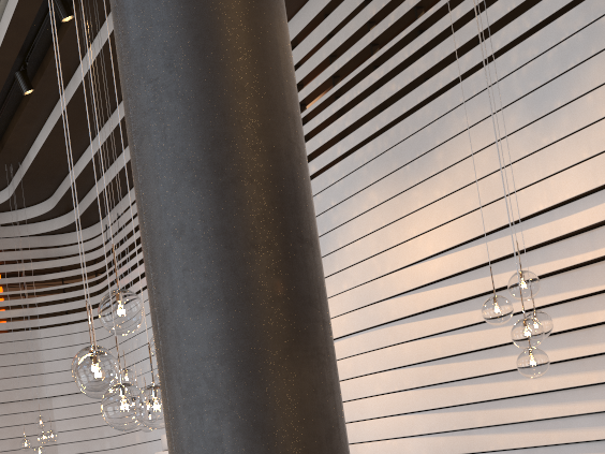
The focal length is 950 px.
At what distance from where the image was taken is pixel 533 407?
653cm

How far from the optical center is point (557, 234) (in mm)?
5995

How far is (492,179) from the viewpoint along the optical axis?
642cm

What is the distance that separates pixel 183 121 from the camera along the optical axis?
1.91 m

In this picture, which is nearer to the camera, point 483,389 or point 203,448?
point 203,448

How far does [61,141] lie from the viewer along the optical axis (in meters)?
11.8

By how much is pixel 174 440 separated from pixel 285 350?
295mm

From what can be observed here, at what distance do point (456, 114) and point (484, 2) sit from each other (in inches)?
27.8

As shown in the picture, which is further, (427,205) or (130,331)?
(427,205)

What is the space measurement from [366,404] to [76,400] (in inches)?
283

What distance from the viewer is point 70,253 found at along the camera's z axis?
1444 cm

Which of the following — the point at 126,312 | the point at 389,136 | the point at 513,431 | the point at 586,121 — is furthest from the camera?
the point at 389,136

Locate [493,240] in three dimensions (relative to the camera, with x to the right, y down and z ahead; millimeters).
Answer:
(1250, 105, 6457)

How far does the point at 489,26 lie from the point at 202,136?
16.1 feet

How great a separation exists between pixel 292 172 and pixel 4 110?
10.1 metres

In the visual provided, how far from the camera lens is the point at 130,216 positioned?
13.0 meters

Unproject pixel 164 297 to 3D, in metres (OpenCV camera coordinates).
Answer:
(-0.28, 0.14, 1.89)

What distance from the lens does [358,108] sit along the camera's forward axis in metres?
7.78

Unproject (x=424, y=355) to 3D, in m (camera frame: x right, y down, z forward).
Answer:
(0.91, 0.96, 7.17)

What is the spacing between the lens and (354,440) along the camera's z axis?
25.7 ft

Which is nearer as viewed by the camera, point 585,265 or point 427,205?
point 585,265

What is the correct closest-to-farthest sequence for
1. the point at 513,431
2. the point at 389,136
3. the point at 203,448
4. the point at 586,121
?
the point at 203,448 → the point at 586,121 → the point at 513,431 → the point at 389,136

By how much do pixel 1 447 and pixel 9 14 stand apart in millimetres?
6942
